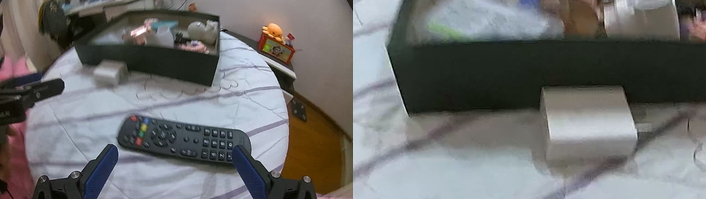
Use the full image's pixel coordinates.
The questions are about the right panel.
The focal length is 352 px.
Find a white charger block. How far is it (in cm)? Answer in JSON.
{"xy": [586, 124], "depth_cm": 18.9}
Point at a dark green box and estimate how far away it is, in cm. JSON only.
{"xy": [597, 78], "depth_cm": 20.2}
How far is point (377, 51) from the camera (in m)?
0.247
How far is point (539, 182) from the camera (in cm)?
18.5
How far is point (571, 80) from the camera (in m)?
0.201
